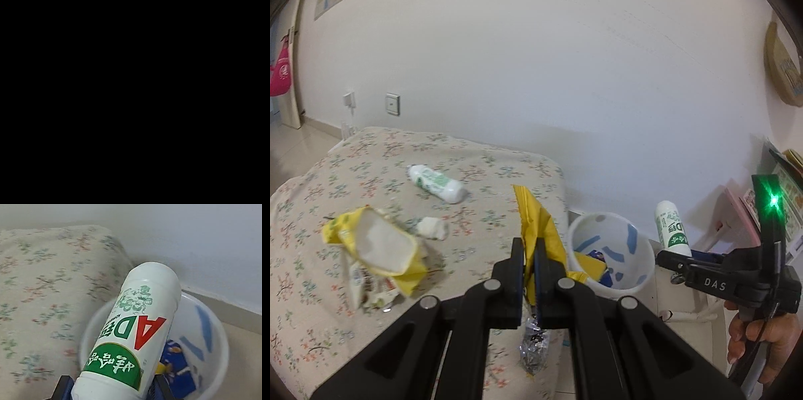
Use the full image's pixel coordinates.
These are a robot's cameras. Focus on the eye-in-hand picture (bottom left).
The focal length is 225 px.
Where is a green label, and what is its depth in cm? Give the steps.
Pixel: (115, 364)
Edge pixels: (91, 353), (141, 372)
Span in pixels = sqrt((141 - 91)^2 + (372 - 353)^2) = 53 px
Physical span: about 2.6 cm
Depth = focal length * physical span / span in pixels = 225 * 2.6 / 53 = 11.0 cm
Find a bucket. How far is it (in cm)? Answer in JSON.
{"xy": [215, 356], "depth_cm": 27.2}
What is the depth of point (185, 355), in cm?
38.6
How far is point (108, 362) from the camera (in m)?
0.103
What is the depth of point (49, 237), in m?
0.393
